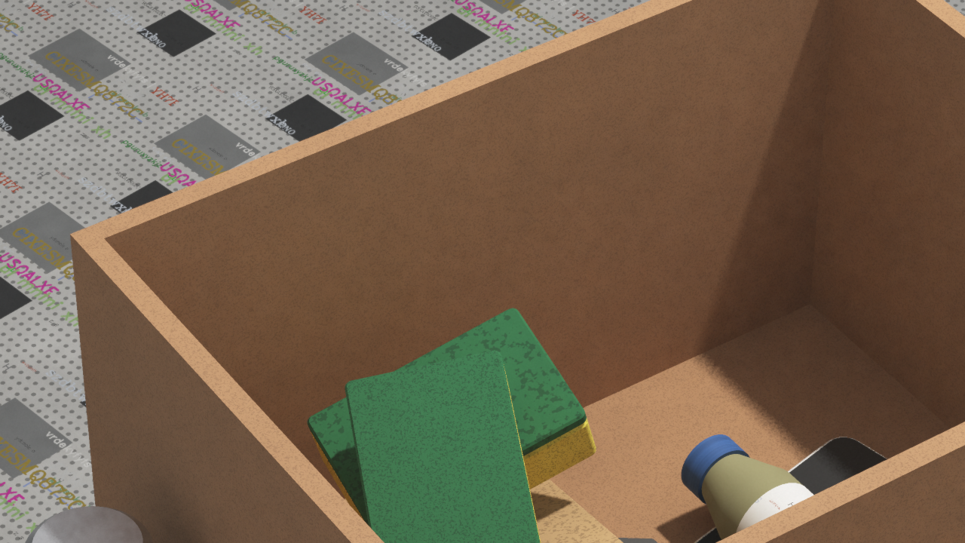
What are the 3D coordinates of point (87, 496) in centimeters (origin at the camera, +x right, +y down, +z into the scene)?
(-28.7, 16.4, 262.8)

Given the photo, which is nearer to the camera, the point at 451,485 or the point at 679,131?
the point at 451,485

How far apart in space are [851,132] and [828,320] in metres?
0.119

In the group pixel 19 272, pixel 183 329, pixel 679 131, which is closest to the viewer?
pixel 183 329

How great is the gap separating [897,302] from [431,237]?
0.819ft

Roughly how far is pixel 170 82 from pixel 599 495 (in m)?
1.396

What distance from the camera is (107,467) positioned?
1.542 metres

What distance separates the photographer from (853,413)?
1.714 m

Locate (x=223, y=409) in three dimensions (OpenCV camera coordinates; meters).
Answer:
(-0.100, 0.053, 1.400)

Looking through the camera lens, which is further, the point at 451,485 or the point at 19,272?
the point at 19,272

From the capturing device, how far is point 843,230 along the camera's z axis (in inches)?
67.81

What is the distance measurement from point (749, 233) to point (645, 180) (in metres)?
0.087

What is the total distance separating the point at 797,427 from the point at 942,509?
313 mm

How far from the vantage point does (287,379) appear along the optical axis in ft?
5.200

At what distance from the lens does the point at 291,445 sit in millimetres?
1379

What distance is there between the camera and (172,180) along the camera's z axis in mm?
2908

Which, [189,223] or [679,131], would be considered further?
[679,131]

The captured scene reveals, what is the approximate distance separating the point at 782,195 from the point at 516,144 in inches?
7.20

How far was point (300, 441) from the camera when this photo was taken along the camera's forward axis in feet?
5.291

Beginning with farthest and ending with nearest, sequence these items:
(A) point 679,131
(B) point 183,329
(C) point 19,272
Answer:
(C) point 19,272
(A) point 679,131
(B) point 183,329

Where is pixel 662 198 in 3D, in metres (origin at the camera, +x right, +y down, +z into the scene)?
(0.083, -0.033, 1.664)

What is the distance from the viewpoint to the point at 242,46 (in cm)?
304.5

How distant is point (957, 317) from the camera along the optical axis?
1.666 metres
